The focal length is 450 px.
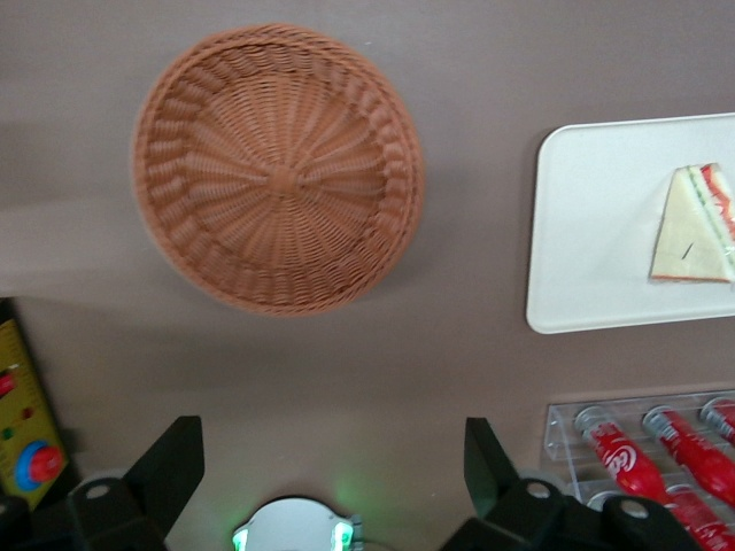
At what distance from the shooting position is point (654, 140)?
0.512m

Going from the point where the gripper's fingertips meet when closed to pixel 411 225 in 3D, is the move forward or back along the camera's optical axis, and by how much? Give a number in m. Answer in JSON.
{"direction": "forward", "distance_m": 0.308}

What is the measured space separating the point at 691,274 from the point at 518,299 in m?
0.209

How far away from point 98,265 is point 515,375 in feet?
1.833

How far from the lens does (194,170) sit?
1.580 feet

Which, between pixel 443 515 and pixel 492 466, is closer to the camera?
pixel 492 466

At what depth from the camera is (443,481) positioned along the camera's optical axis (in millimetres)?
698

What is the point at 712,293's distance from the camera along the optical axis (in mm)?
597

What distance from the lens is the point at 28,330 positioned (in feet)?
1.812

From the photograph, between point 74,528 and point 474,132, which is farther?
point 474,132

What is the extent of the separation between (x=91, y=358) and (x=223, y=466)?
9.50 inches

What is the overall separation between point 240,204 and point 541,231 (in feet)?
1.178

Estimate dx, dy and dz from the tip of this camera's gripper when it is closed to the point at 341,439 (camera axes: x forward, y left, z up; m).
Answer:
(0.488, 0.030, -0.178)

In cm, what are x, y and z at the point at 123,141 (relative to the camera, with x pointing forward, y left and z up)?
(47.6, 26.6, 15.0)

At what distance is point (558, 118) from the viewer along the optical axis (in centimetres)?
49.6

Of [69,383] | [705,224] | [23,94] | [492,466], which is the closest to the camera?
[492,466]

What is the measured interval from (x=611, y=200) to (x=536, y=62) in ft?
0.618

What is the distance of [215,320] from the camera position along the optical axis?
56.4 cm

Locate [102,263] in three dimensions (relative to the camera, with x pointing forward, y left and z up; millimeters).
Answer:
(526, 318, 22)

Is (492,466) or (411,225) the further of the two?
(411,225)

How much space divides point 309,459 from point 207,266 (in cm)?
34.0

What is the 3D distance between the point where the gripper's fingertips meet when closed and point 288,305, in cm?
35.6

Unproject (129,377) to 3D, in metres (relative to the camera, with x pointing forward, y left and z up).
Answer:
(0.588, 0.321, -0.127)

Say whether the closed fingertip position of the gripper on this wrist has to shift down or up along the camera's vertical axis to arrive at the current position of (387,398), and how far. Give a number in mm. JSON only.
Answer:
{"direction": "down", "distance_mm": 113}

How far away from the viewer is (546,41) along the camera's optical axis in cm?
46.5

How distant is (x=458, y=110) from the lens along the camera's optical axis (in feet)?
1.594

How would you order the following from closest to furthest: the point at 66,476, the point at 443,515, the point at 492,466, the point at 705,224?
the point at 492,466 < the point at 705,224 < the point at 66,476 < the point at 443,515
